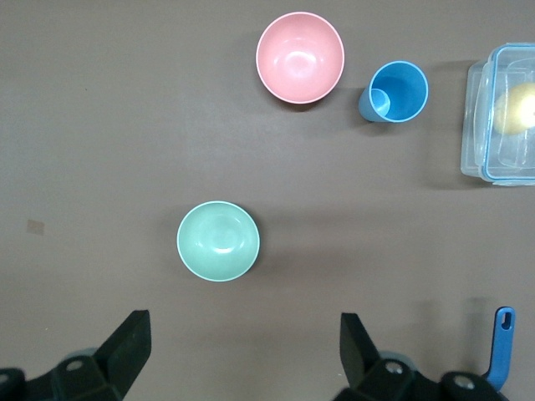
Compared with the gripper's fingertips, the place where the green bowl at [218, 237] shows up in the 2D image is higher.
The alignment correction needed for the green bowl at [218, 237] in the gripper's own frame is 75 millimetres left and 50 millimetres down.
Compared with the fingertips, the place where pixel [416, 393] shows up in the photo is lower.
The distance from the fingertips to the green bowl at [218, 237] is 412 millimetres.
